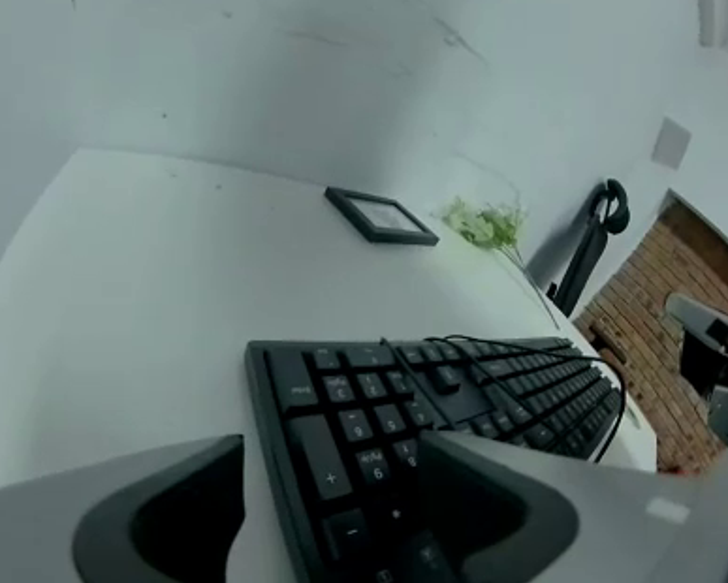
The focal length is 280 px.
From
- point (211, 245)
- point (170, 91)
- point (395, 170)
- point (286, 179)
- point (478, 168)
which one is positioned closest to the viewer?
point (211, 245)

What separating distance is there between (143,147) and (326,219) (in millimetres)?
239

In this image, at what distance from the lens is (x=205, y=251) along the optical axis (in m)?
0.199

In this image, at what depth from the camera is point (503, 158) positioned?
1.840ft

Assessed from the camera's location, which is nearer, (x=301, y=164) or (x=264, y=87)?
(x=264, y=87)

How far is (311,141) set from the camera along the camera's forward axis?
364 millimetres

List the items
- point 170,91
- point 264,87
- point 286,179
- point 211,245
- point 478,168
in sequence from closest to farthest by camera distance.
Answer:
point 211,245
point 170,91
point 264,87
point 286,179
point 478,168

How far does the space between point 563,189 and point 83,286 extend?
3.485ft

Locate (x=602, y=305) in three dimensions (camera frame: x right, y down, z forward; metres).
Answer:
(1.342, 0.069, 1.358)

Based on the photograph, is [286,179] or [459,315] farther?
[286,179]

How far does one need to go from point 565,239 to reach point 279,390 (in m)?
1.275

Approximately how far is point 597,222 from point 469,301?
32.97 inches

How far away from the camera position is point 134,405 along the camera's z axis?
0.102 metres

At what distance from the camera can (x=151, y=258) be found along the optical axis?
6.60 inches

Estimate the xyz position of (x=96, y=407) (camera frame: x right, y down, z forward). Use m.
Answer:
(-0.120, 0.052, 0.091)

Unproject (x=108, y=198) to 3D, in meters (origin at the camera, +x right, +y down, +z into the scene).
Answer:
(-0.220, -0.084, 0.186)

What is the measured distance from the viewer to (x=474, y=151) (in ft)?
1.672

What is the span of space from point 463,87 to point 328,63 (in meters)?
0.236

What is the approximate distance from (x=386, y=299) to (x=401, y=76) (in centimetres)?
32.6

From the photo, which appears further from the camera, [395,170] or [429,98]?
[395,170]

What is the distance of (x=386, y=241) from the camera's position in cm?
35.5

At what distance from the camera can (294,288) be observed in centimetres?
21.7

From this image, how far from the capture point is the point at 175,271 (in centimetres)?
17.1
